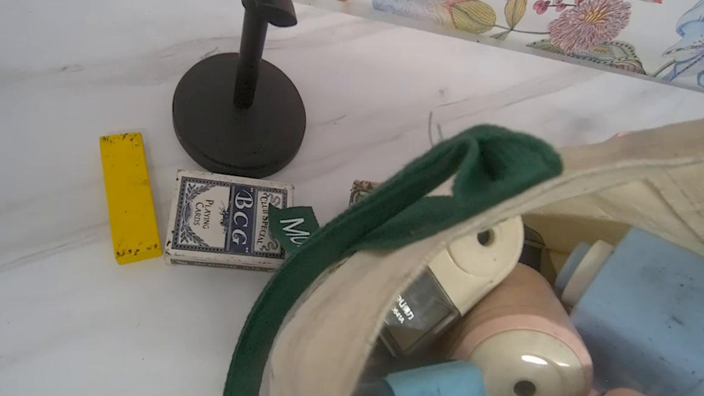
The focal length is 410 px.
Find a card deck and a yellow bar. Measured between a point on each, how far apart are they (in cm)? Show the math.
Card deck: at (228, 218), depth ~ 30.2 cm
Yellow bar: at (130, 199), depth ~ 29.6 cm
Offset in the image plane ~ 7.0 cm
Depth offset = 30.2 - 29.6 = 0.6 cm
Total distance = sqrt(offset in the image plane**2 + depth offset**2) = sqrt(7.0**2 + 0.6**2) = 7.0 cm
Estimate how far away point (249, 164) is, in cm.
32.6
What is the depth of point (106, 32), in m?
0.353
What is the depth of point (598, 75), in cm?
49.8
